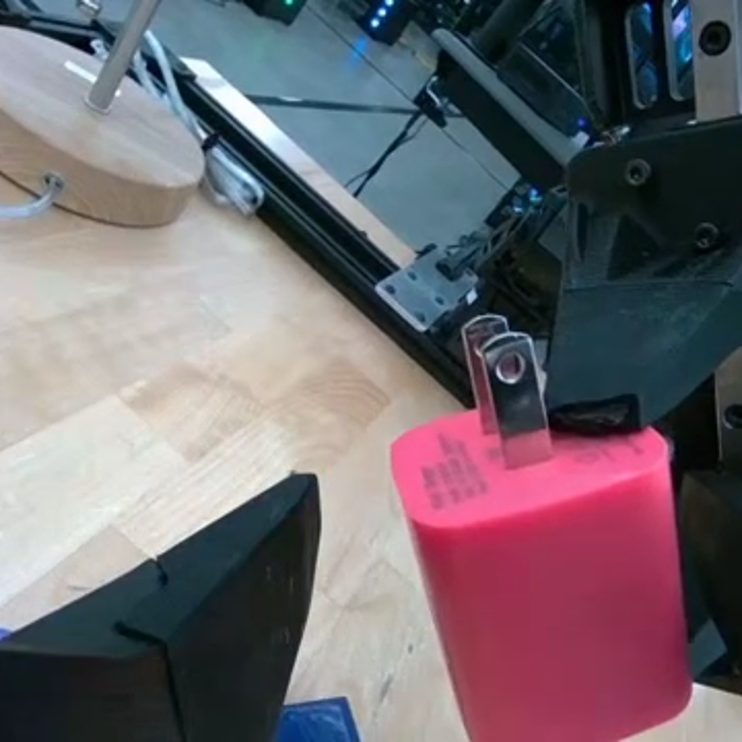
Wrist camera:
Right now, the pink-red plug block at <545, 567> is 2.8 centimetres from the gripper tips.
